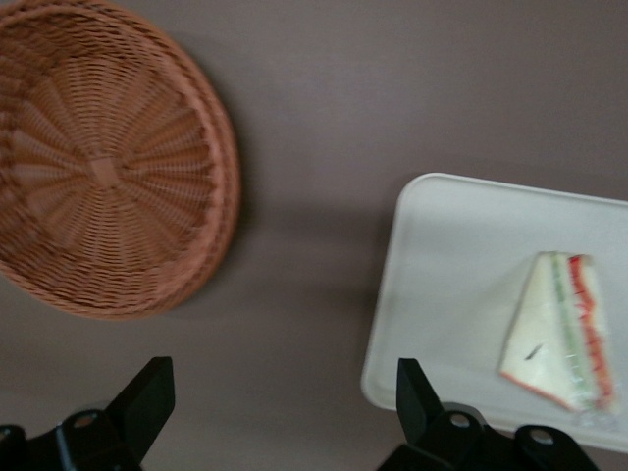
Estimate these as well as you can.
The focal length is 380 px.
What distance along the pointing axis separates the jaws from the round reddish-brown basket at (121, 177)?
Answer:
24.2cm.
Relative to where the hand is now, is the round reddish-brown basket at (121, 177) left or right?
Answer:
Left.
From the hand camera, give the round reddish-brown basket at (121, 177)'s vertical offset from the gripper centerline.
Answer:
7.9cm up.
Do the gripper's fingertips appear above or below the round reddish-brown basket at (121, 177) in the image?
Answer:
Below.
